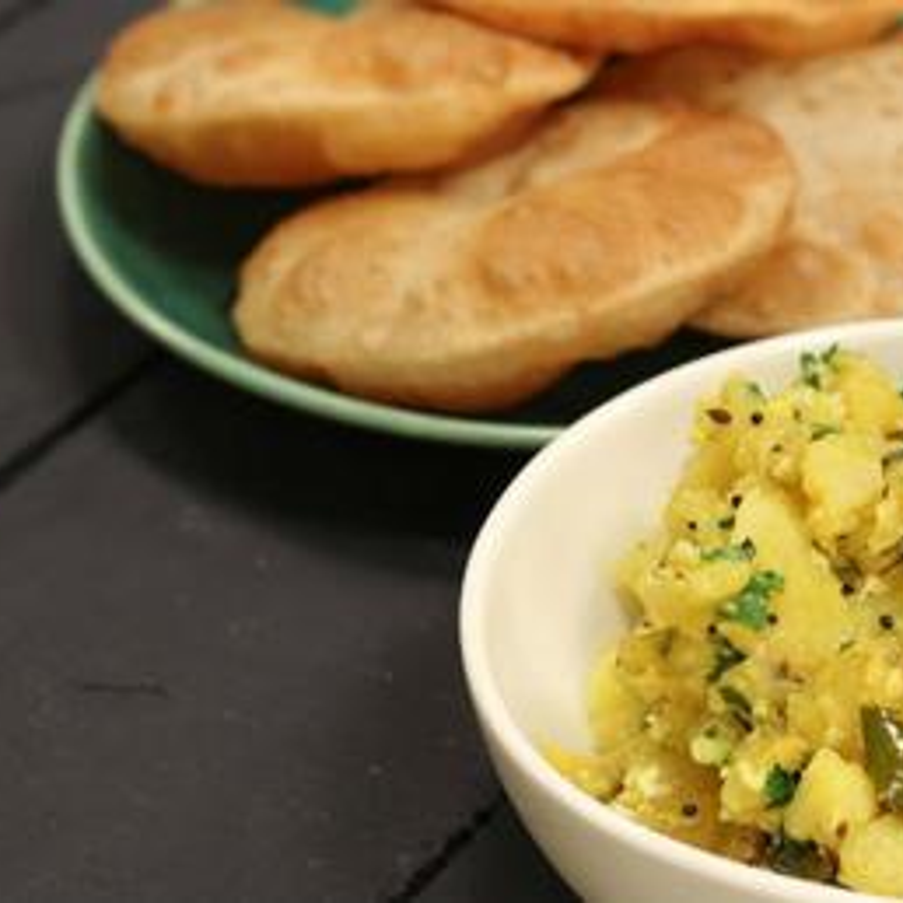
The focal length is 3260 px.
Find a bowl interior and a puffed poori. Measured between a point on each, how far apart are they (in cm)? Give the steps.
Bowl interior: pixel (642, 467), depth ≈ 55.7 cm
Puffed poori: pixel (516, 257), depth ≈ 62.6 cm
Gap across the image ≈ 4.8 cm
Depth gap = 62.6 - 55.7 = 6.9 cm
Straight-line distance = √(gap across the image² + depth gap²) = √(4.8² + 6.9²) = 8.4 cm
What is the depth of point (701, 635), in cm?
49.2
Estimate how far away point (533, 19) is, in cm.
66.3
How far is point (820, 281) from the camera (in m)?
0.653
